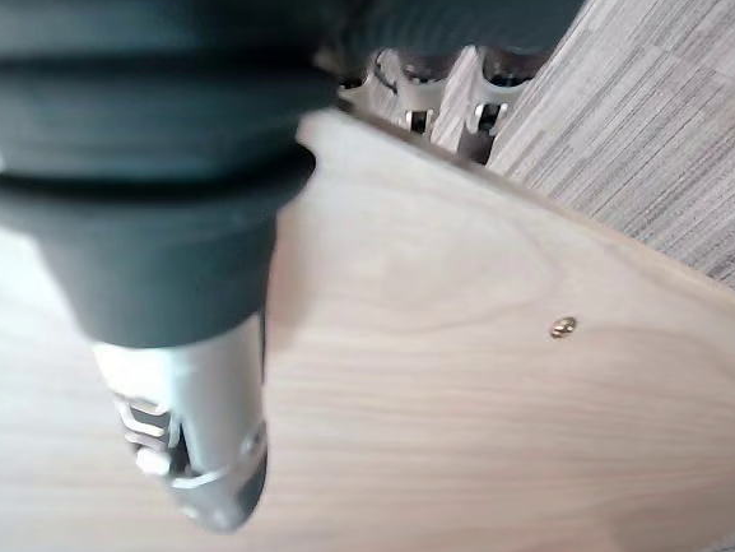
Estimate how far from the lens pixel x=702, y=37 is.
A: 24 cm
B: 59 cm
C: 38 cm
B
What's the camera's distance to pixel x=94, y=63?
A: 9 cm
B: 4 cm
B
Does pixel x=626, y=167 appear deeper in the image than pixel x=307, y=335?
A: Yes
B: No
A
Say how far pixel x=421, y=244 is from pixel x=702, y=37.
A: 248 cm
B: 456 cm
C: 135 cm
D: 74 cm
D
